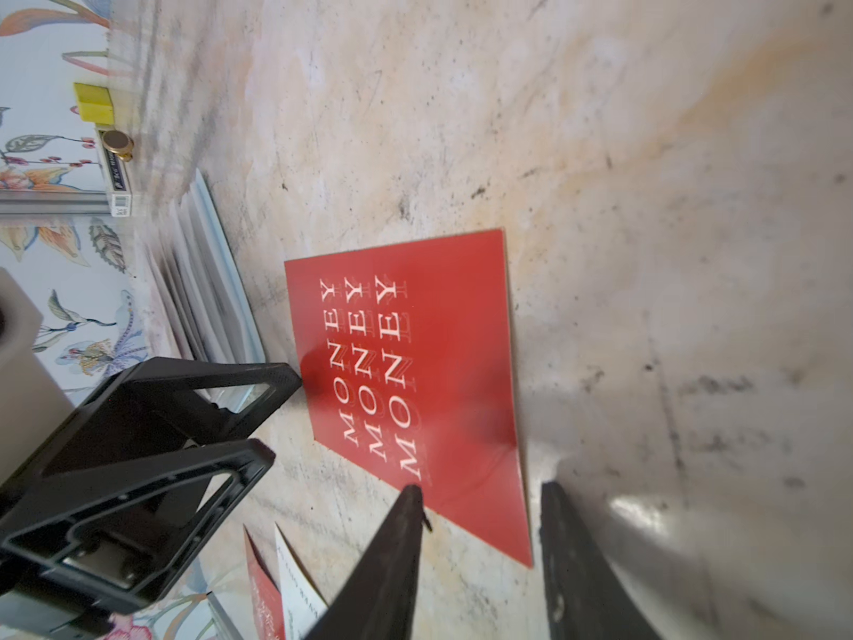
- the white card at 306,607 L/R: left
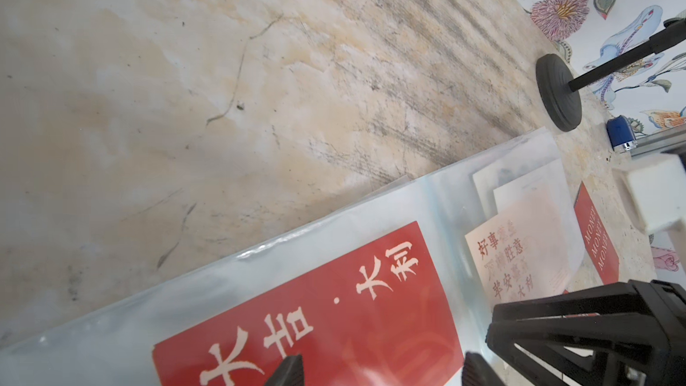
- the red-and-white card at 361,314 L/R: left
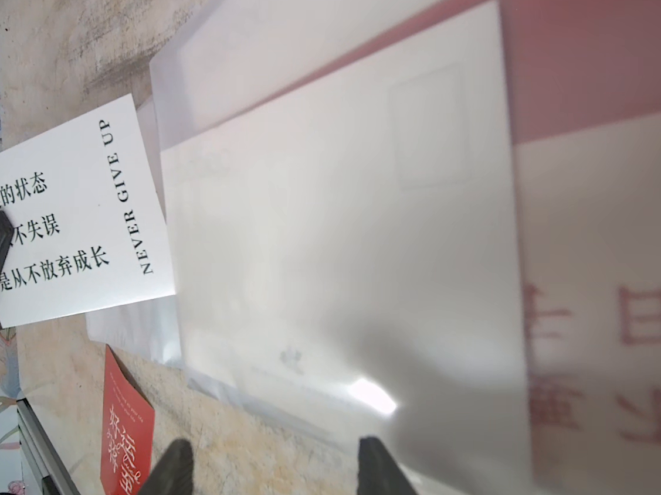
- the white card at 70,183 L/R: left
